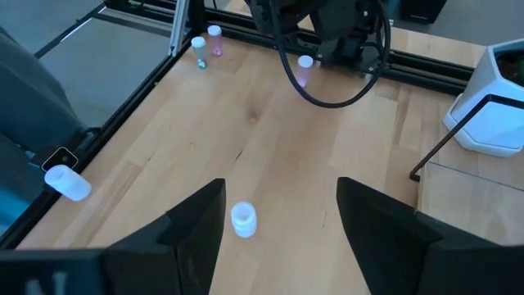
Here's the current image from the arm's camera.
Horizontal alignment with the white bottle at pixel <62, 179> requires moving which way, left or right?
left

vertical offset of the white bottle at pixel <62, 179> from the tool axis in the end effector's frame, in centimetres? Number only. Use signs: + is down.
12.1

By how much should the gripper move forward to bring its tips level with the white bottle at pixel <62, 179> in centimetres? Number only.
23.5

